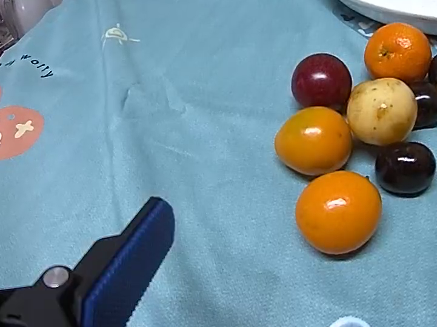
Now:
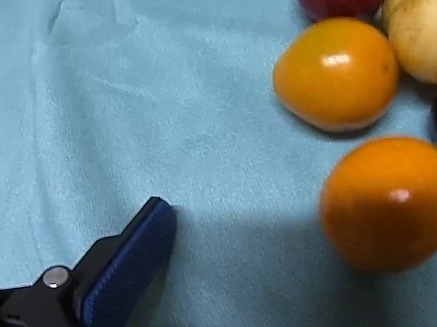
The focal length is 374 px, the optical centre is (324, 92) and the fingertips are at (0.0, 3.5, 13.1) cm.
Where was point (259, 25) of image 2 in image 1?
[269, 114]
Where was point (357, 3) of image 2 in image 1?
[330, 97]
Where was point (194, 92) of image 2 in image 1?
[224, 155]
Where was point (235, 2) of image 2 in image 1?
[254, 98]
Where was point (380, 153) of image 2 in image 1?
[325, 183]
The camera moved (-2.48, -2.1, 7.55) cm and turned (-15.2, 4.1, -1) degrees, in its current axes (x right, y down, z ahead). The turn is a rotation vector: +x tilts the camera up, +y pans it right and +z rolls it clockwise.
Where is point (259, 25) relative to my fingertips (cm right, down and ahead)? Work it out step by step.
Same point in image 1: (269, 114)
Lens distortion: small
Without the rotation = (269, 114) rotated by (15.2, -4.1, 1) degrees = (240, 12)
Shift in x = 240 - 259 = -19 px
Pixels from centre = 240 - 324 = -84 px
Depth = (focal length · move right - pixels from centre · move ahead) / shift = (374 · (-2.48) - (-84) · 7.55) / (-19) = (-927.52 - (-634.2)) / (-19) = -293.32 / (-19) = 15.4 cm
Right of the camera = (x - centre x) · depth / focal length = (259 - 324) · 15.4 / 374 = -2.7 cm
Down from the camera = (y - centre y) · depth / focal length = (25 - 92) · 15.4 / 374 = -2.8 cm
From the fingertips = (right, down, depth) - fingertips = (-2.7, -2.8, 15.4) - (0.0, 3.5, 13.1) = (-2.7, -6.3, 2.3) cm
Would closing now pinch that exact spot? no
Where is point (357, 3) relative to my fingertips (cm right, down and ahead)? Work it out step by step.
Same point in image 1: (330, 97)
Lens distortion: small
Without the rotation = (330, 97) rotated by (15.2, -4.1, 1) degrees = (304, -5)
Shift in x = 304 - 357 = -53 px
Pixels from centre = 304 - 324 = -20 px
Depth = (focal length · move right - pixels from centre · move ahead) / shift = (374 · (-2.48) - (-20) · 7.55) / (-53) = (-927.52 - (-151)) / (-53) = -776.52 / (-53) = 14.7 cm
Right of the camera = (x - centre x) · depth / focal length = (357 - 324) · 14.7 / 374 = 1.3 cm
Down from the camera = (y - centre y) · depth / focal length = (3 - 92) · 14.7 / 374 = -3.5 cm
From the fingertips = (right, down, depth) - fingertips = (1.3, -3.5, 14.7) - (0.0, 3.5, 13.1) = (1.3, -7.0, 1.6) cm
Would closing now pinch that exact spot? no
